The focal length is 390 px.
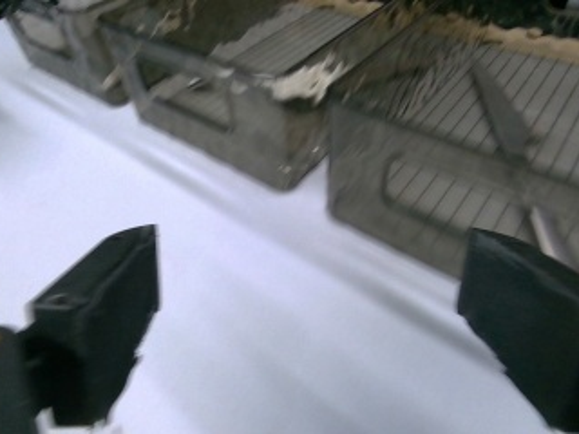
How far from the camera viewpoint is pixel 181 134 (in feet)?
0.877

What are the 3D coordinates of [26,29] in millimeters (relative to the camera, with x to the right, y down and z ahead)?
(-228, -162, 326)

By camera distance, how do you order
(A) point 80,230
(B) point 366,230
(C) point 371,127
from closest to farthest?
(C) point 371,127, (B) point 366,230, (A) point 80,230

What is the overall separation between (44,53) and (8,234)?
193mm

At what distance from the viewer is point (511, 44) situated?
0.336m

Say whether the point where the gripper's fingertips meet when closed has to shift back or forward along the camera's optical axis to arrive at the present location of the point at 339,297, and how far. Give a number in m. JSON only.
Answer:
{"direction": "forward", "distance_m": 0.074}

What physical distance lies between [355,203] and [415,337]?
0.222ft

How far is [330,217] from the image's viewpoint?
221mm

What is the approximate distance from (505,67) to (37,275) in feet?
1.179

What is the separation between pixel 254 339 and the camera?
17.6 centimetres

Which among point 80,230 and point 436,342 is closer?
point 436,342

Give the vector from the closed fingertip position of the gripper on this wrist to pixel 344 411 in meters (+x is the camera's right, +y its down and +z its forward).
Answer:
(0.018, 0.069, 0.041)

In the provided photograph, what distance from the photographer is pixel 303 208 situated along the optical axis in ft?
0.742

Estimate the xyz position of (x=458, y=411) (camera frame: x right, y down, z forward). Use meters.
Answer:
(0.064, 0.074, 0.151)

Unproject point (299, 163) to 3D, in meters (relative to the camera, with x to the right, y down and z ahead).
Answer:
(0.005, -0.031, 0.231)

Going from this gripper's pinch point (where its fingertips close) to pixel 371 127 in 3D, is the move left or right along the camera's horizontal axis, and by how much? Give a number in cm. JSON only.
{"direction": "right", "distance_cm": 3.0}

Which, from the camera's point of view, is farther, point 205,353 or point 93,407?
point 205,353

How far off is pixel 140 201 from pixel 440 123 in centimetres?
20.4

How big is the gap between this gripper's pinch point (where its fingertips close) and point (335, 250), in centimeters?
9.5

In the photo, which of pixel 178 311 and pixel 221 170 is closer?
pixel 178 311

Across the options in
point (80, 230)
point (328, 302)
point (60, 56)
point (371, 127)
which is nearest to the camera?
point (371, 127)

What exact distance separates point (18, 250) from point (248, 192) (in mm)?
138

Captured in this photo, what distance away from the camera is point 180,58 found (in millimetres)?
209

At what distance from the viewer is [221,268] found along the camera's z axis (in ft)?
0.664

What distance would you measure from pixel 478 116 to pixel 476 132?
0.019 m

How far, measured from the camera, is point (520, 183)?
137 millimetres

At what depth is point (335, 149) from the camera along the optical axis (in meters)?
0.183
